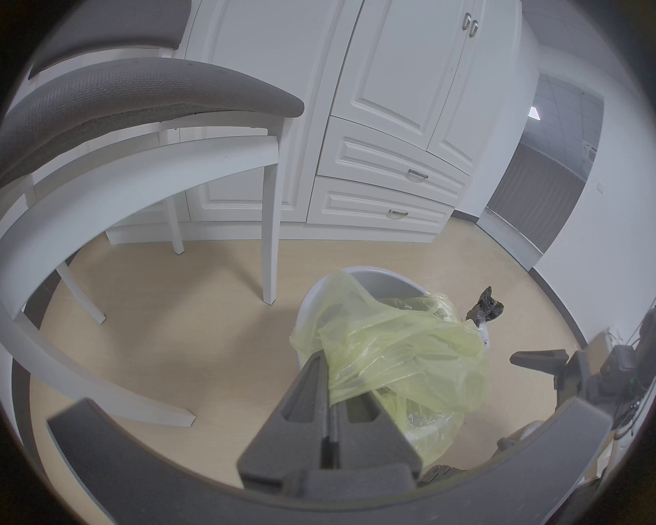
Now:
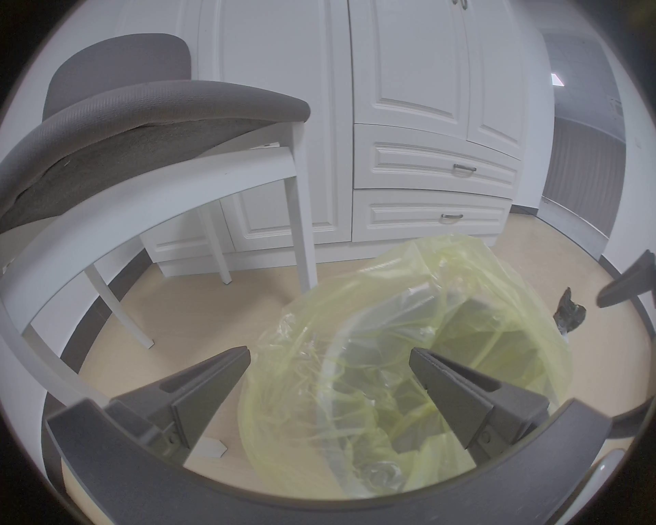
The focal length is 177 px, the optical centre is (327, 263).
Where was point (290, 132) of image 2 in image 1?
[281, 124]
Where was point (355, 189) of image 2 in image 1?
[317, 175]
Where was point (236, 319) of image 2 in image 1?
[191, 291]
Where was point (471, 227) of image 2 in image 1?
[413, 224]
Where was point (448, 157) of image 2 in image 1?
[406, 162]
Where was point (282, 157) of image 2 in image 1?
[269, 145]
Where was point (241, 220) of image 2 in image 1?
[201, 189]
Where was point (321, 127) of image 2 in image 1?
hidden
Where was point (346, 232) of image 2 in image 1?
[302, 214]
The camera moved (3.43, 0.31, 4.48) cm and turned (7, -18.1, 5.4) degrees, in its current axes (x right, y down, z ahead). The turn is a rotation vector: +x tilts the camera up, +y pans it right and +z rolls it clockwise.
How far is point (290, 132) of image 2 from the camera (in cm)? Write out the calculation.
Same point in image 1: (281, 124)
Lens distortion: too large to triangulate
Estimated depth ≈ 18.1 cm
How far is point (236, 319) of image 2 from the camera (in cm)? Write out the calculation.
Same point in image 1: (191, 291)
Lens distortion: too large to triangulate
Estimated depth ≈ 44.3 cm
